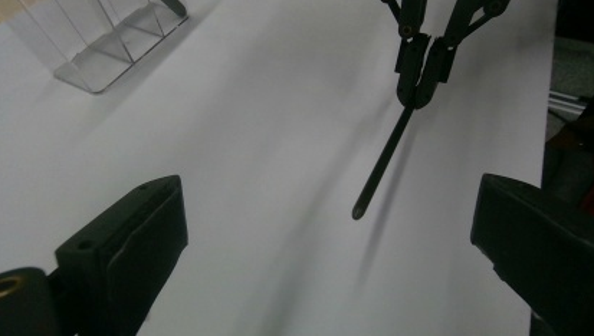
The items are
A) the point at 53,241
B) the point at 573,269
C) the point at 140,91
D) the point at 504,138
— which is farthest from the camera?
the point at 140,91

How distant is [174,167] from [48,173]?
0.09 meters

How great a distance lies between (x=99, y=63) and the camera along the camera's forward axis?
0.794ft

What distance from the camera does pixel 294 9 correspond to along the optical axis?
31.5 centimetres

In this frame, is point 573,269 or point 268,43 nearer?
point 573,269

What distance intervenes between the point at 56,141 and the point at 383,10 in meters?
0.31

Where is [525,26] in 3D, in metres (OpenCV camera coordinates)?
(0.222, -0.138, 0.300)

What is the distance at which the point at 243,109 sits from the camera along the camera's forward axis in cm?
24.4

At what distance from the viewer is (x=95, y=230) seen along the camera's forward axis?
6.4cm

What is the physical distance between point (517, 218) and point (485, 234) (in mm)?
13

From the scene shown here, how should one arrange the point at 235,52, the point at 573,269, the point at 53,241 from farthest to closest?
the point at 235,52 → the point at 53,241 → the point at 573,269

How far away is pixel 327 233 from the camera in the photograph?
19.1cm

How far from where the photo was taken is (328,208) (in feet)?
0.66

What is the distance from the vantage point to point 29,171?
215 mm

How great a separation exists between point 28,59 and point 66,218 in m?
0.18

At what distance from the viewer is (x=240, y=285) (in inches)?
6.89

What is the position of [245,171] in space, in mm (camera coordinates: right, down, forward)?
(-36, 2, 214)

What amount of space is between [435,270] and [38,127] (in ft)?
0.98

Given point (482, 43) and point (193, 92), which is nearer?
point (193, 92)

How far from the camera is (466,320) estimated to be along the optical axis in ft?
0.54

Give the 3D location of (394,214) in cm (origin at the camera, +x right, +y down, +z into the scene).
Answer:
(6.2, 3.0, 19.7)

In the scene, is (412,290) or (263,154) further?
(263,154)

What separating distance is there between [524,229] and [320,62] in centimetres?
22.8
